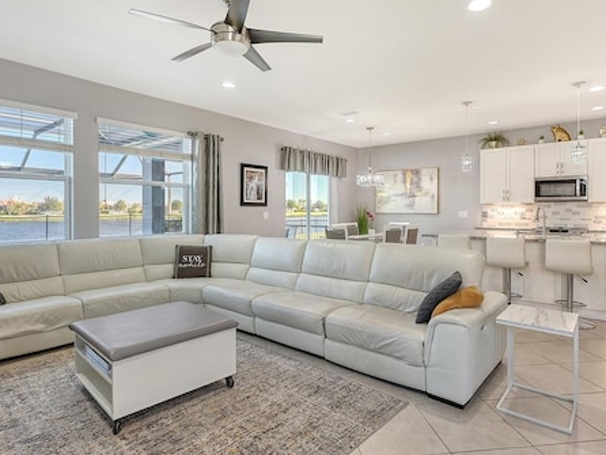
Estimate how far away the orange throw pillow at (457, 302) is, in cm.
262.0
